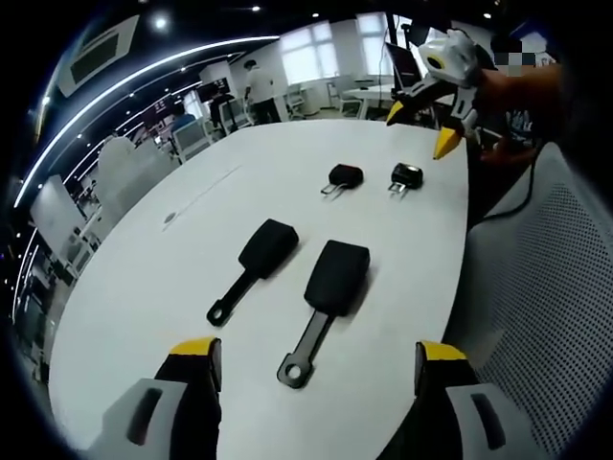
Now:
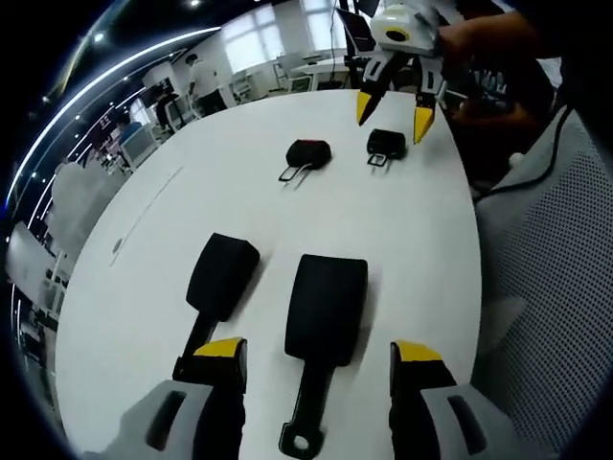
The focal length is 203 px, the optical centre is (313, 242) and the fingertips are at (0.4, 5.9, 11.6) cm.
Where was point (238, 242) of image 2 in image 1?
[286, 227]
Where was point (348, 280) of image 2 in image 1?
[354, 257]
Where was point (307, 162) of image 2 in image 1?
[344, 182]
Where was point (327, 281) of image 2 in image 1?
[341, 256]
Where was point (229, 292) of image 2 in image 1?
[273, 258]
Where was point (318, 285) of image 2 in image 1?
[335, 258]
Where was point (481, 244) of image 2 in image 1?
[467, 261]
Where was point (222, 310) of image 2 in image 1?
[264, 271]
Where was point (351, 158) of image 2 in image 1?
[378, 184]
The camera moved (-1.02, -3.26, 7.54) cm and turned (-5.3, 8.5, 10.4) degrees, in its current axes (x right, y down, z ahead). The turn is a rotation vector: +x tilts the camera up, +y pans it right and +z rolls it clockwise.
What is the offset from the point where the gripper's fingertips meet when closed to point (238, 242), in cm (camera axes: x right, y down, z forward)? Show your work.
In image 1: (286, 227)
Lens distortion: small
Corrected for the turn = (286, 227) rotated by (5.3, -8.5, -10.4) degrees = (250, 215)
Shift in y = 215 − 242 = -27 px
Pixels from centre = 215 − 242 = -27 px
Depth = (focal length × move down − pixels from centre × move ahead) / shift = (203 × (-3.26) − (-27) × 7.54) / (-27) = (-661.78 − (-203.58)) / (-27) = -458.2 / (-27) = 17.0 cm
Right of the camera ≈ -6.6 cm
Down from the camera ≈ 0.0 cm
Offset = (right, down, depth) − fingertips = (-6.6, 0.0, 17.0) − (0.4, 5.9, 11.6) = (-7.0, -5.9, 5.4) cm
Would closing now pinch that exact spot? no
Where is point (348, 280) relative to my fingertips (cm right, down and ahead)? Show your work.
In image 1: (354, 257)
Lens distortion: small
Corrected for the turn = (354, 257) rotated by (5.3, -8.5, -10.4) degrees = (324, 233)
Shift in y = 233 − 280 = -47 px
Pixels from centre = 233 − 242 = -9 px
Depth = (focal length × move down − pixels from centre × move ahead) / shift = (203 × (-3.26) − (-9) × 7.54) / (-47) = (-661.78 − (-67.86)) / (-47) = -593.92 / (-47) = 12.6 cm
Right of the camera = (x − centre x) × depth / focal length = (348 − 313) × 12.6 / 203 = 2.2 cm
Down from the camera = (y − centre y) × depth / focal length = (280 − 242) × 12.6 / 203 = 2.4 cm
Offset = (right, down, depth) − fingertips = (2.2, 2.4, 12.6) − (0.4, 5.9, 11.6) = (1.8, -3.5, 1.0) cm
Would closing now pinch that exact spot? no
